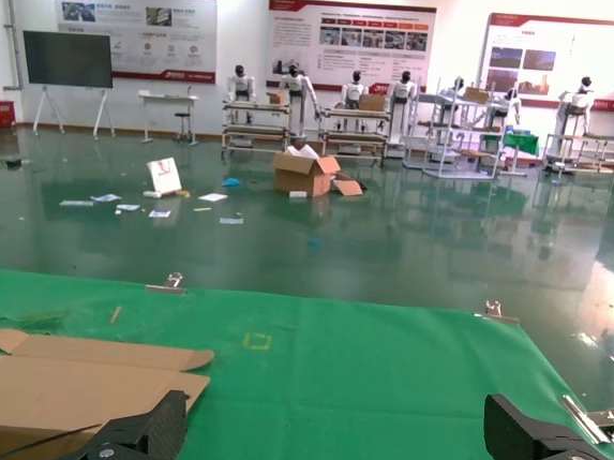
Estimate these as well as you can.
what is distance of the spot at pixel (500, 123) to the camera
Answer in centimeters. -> 654 cm
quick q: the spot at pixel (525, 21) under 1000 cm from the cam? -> Yes
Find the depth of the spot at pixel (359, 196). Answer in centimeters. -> 480 cm
